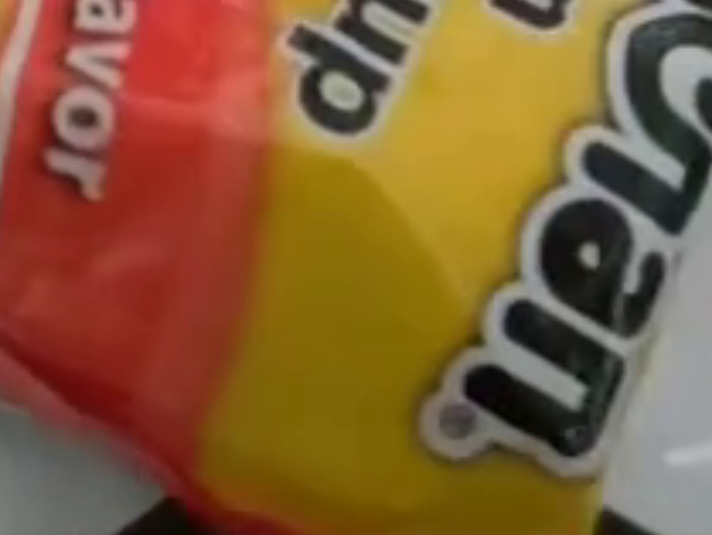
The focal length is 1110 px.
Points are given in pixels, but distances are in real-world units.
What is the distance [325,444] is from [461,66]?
2.8 cm

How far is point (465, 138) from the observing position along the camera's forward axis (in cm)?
7.7

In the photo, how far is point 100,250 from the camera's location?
0.248 ft

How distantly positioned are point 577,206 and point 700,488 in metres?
0.053

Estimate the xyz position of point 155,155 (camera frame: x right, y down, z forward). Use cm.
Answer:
(-1.4, -0.8, 7.5)

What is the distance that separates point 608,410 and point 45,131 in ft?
0.141

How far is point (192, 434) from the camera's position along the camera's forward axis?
0.249 ft

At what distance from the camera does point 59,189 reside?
2.97 inches

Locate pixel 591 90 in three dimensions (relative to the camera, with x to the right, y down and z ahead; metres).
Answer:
(0.016, -0.012, 0.080)

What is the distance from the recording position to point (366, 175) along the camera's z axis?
75 millimetres

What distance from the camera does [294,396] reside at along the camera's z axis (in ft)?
0.248

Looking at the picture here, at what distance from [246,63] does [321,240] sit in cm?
1.3

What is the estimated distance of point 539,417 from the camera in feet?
0.246

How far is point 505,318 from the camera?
0.075 metres

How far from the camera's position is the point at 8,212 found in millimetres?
76

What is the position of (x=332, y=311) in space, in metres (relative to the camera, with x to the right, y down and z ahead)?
(-0.002, 0.003, 0.075)

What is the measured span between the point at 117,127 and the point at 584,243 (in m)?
0.033
